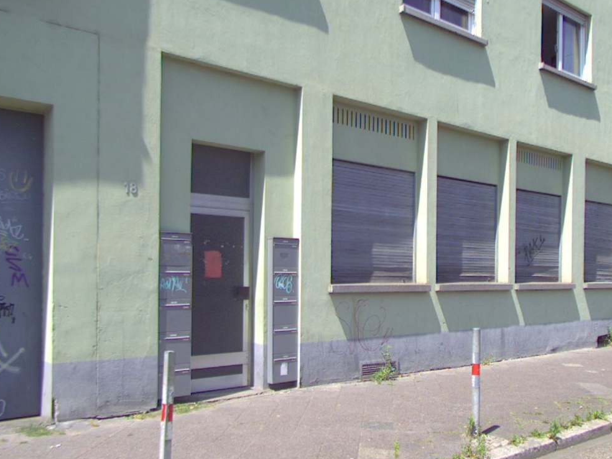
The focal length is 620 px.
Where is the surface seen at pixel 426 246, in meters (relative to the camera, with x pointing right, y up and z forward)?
(1.75, -0.24, 8.86)

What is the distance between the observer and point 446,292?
9.06 meters

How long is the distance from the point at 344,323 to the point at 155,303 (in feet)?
8.49

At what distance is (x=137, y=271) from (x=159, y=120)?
1.53m

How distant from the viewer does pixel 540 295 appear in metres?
10.6

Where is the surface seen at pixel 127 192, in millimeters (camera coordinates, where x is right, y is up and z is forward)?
(-1746, 340, 6129)

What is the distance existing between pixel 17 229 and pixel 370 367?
178 inches

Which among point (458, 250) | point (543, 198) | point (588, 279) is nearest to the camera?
point (458, 250)

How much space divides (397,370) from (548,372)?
220 centimetres

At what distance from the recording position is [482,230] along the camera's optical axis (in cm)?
1001

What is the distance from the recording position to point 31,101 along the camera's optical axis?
18.8 feet

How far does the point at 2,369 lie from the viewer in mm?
5620

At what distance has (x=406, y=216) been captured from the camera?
8875 mm

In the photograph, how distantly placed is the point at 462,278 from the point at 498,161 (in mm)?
2060

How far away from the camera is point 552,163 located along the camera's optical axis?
1124 cm

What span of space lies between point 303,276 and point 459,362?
126 inches

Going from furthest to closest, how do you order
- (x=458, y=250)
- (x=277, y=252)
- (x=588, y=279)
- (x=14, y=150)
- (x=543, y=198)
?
(x=588, y=279) > (x=543, y=198) > (x=458, y=250) > (x=277, y=252) > (x=14, y=150)

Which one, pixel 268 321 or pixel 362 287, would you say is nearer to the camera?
pixel 268 321

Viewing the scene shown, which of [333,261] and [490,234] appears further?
[490,234]

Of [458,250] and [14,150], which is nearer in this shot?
[14,150]

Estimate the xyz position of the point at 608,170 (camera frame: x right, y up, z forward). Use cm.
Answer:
(615, 116, 1249)

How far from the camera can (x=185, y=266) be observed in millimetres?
6463

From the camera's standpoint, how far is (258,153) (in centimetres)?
744
